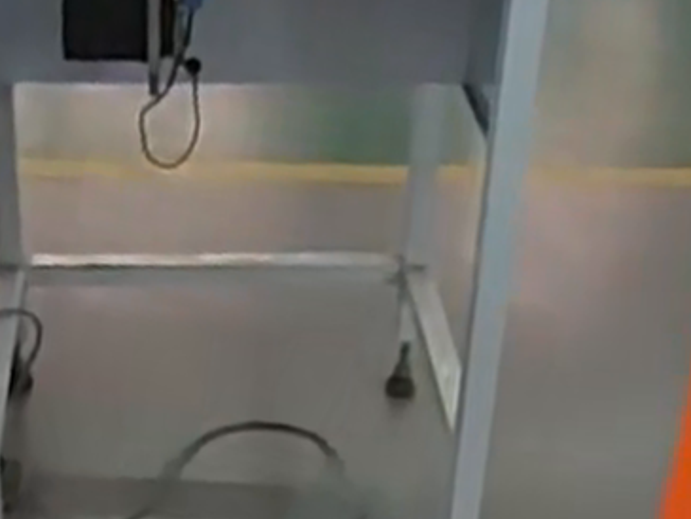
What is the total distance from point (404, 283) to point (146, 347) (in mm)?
315

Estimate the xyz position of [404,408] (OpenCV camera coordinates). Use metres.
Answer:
(0.072, 0.185, 1.849)

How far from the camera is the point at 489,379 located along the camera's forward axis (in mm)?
1431

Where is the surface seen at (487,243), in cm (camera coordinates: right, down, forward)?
(12.8, -1.4, 137.2)

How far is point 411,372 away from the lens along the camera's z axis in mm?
1823

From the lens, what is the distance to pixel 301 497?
1621 millimetres

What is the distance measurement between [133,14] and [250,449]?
62.2 cm

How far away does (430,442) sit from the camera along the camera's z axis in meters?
1.850

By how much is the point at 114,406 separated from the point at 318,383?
248 millimetres

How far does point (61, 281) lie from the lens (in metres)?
1.757

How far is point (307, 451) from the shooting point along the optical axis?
5.818 ft

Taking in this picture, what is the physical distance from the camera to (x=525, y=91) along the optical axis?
1.270 meters

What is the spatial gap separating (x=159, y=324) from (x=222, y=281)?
9.2 centimetres

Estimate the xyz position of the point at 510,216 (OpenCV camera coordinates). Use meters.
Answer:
(0.147, -0.038, 1.357)

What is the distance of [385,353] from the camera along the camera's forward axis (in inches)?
72.02

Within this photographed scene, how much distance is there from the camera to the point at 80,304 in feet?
5.759

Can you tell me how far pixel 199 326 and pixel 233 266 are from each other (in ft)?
0.277
